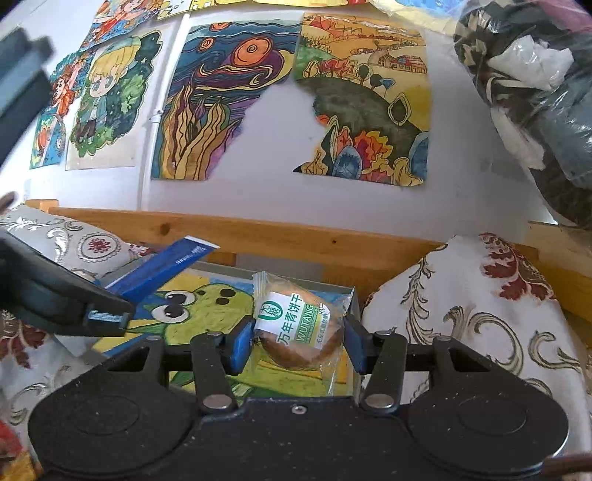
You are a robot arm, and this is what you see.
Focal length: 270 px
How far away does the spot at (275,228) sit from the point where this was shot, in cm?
42.4 centimeters
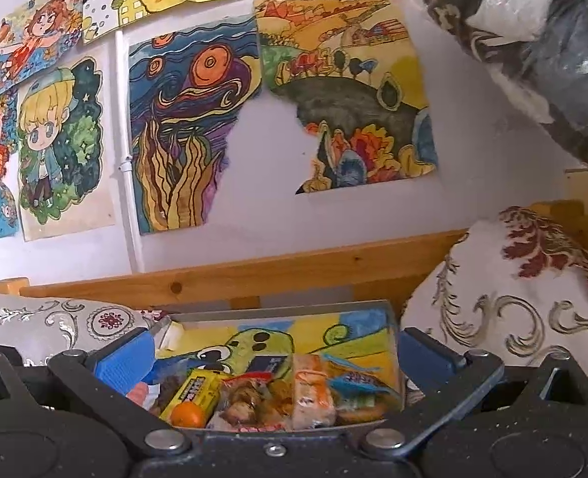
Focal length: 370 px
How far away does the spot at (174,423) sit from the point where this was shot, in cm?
32.9 centimeters
